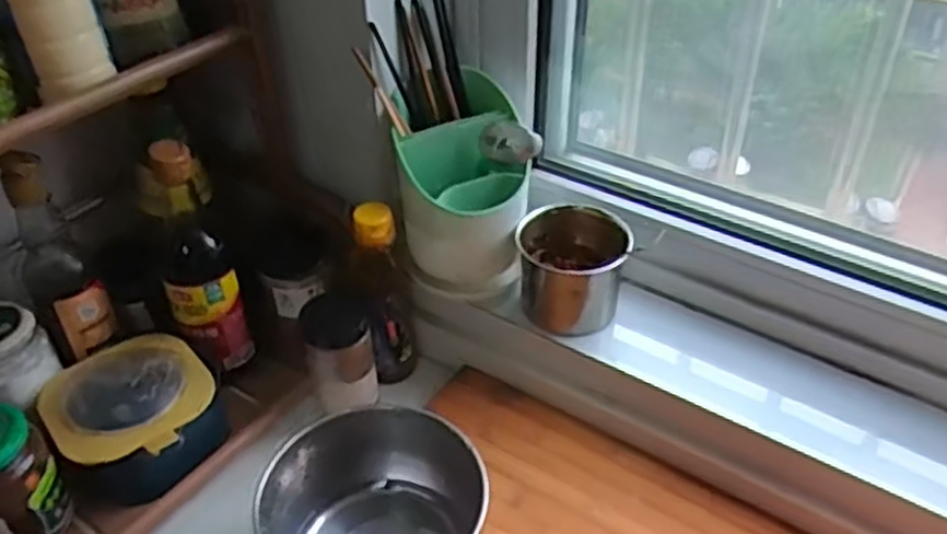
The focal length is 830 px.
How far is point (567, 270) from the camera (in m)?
0.67
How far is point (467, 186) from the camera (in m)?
0.67
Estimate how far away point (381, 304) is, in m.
0.69
